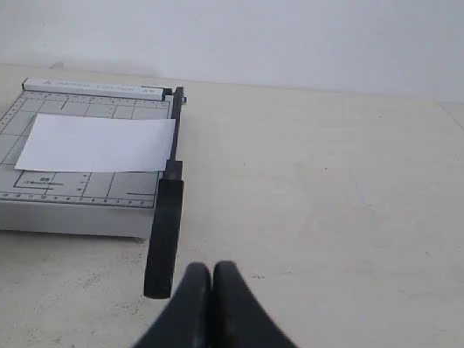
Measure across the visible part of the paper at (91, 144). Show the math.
Physical size ≈ 13.7 cm
Endpoints: (26, 142), (170, 147)
Size in the image = sqrt((170 - 26)^2 + (147 - 142)^2) = 144 px
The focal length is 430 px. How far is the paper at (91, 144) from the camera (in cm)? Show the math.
Distance = focal length * physical size / size in the image = 430 * 13.7 / 144 = 40.9 cm
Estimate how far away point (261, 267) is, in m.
0.360
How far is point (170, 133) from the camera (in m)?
0.452
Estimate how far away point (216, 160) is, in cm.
48.8
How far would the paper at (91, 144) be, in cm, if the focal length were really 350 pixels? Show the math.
Distance = focal length * physical size / size in the image = 350 * 13.7 / 144 = 33.3 cm
